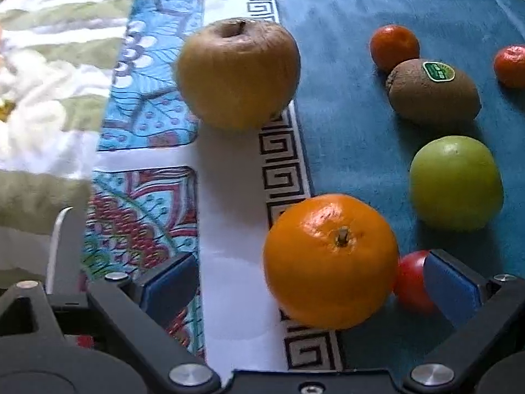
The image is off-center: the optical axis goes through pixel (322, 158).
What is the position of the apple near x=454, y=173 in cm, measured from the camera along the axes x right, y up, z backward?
(7.0, -0.4, -19.2)
